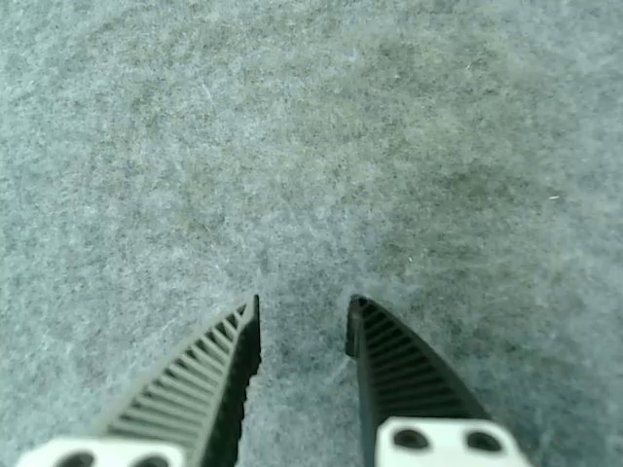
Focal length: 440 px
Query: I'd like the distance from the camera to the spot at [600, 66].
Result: 16.3 centimeters.
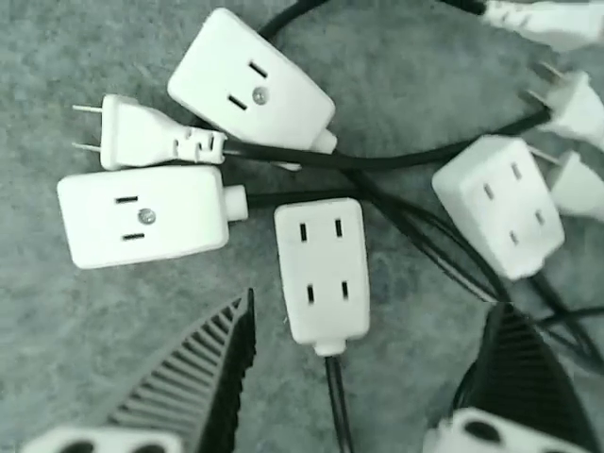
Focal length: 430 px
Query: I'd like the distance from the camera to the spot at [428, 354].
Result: 17.6 centimeters.
